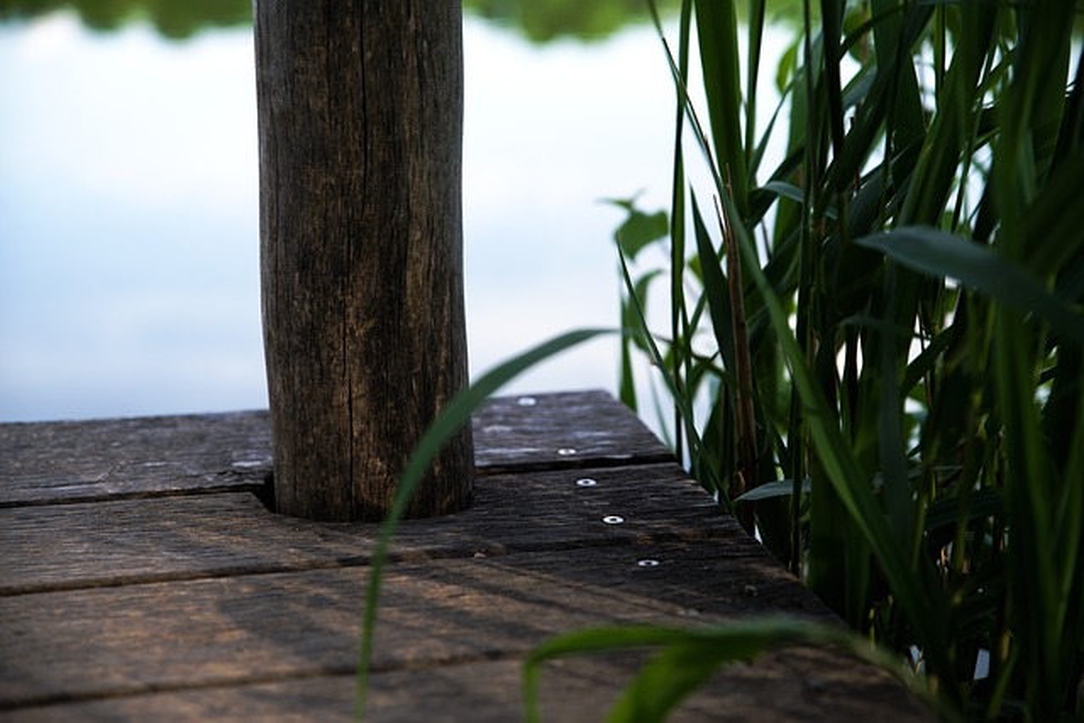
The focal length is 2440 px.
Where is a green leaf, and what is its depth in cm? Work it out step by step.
Location: (978, 273)
Opposite edges: (868, 236), (1083, 322)
Size in the image = sqrt((1083 - 868)**2 + (322 - 236)**2) = 232 px
Real size ~ 16.0 cm
Depth = focal length * real size / size in the image = 2440 * 16.0 / 232 = 168.3 cm
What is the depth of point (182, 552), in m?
2.208
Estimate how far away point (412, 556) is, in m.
2.184
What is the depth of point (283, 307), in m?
2.280
